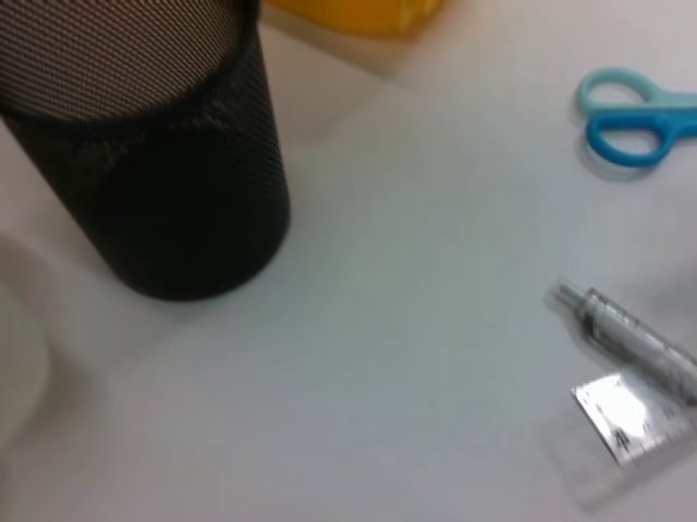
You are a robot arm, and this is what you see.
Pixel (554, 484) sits 22.2 centimetres from the camera.
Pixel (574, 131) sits 28.8 centimetres from the camera.
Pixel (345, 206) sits 27.5 centimetres from the camera.
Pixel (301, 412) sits 23.7 centimetres from the camera.
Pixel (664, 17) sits 31.7 centimetres from the camera.
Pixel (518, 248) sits 26.3 centimetres from the camera.
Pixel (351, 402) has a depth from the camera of 23.7 centimetres.
